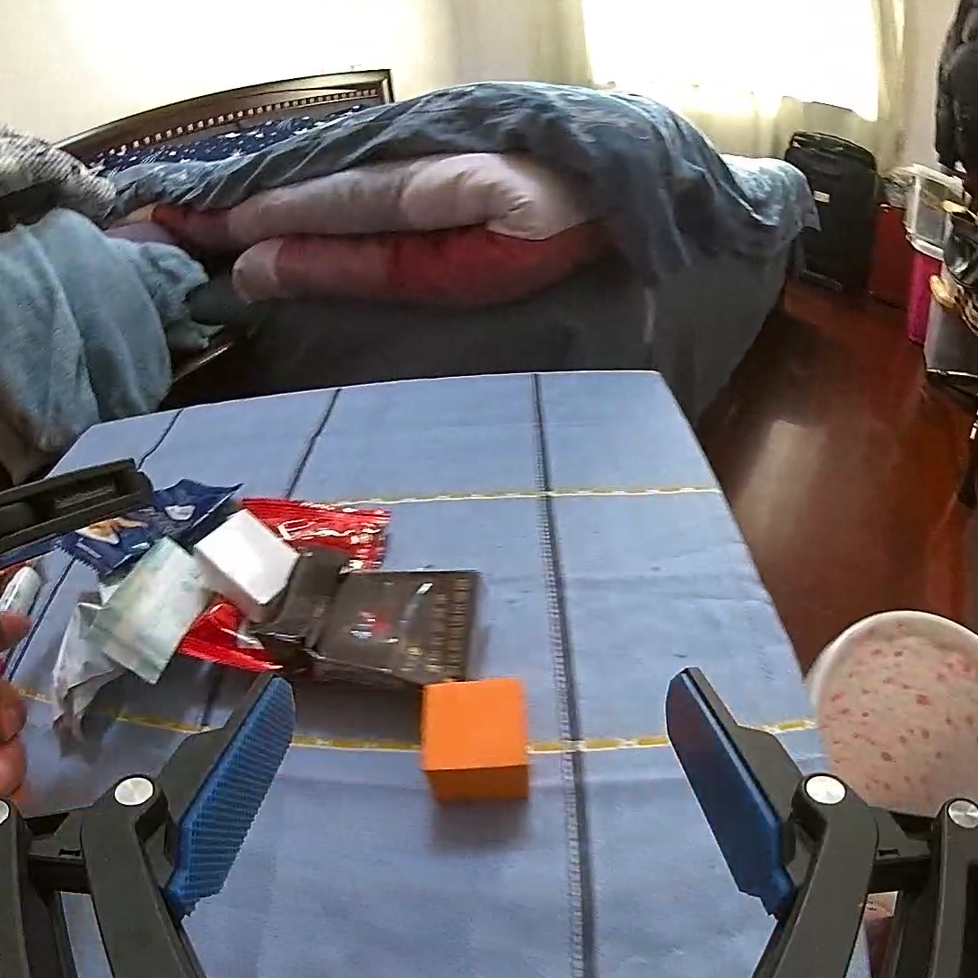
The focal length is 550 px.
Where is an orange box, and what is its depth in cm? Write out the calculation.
Position in the image: (475, 739)
Edges: (421, 742), (528, 739)
Apparent size = sqrt((528 - 421)^2 + (742 - 739)^2) = 107 px
Physical size: about 3.6 cm
Depth = focal length * physical size / apparent size = 550 * 3.6 / 107 = 18.5 cm
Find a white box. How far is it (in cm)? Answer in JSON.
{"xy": [243, 563], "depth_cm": 24.9}
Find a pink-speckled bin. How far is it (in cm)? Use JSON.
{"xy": [929, 733], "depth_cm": 33.2}
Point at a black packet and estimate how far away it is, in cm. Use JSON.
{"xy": [396, 625], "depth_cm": 22.3}
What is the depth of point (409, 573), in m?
0.24
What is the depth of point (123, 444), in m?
0.44
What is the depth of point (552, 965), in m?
0.14
